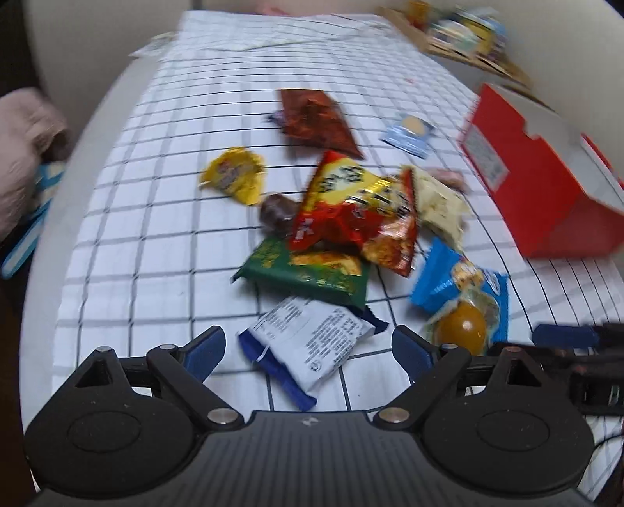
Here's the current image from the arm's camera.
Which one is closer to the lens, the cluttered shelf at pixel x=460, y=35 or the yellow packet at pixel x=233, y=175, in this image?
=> yellow packet
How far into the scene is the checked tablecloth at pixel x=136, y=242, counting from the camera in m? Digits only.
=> 0.221
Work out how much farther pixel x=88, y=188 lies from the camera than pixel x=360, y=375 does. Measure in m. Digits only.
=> 0.063
